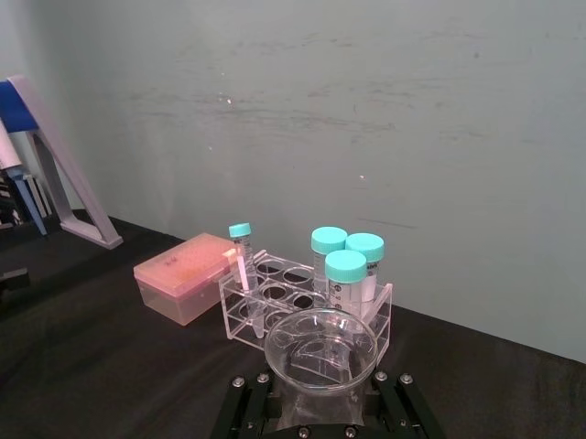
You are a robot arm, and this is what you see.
In this image, the depth of the point at 210,146 is roughly 88.9 centimeters.
The point at 283,286 lies at roughly 41.3 centimeters from the camera.
In this image, the depth of the point at 82,422 is roughly 31.1 centimeters.
The distance between the camera and the point at 300,102 comes out to 70.6 centimeters.
Measured from the camera, the point at 515,15 is 48.0 centimeters away.
Straight-line distance, the point at 300,102 to the point at 214,292: 43.2 centimeters.
The distance from the camera to the point at 214,292 is 43.4 centimeters.
A straight line from the point at 515,15 to the point at 476,236 would be 33.4 centimeters long.
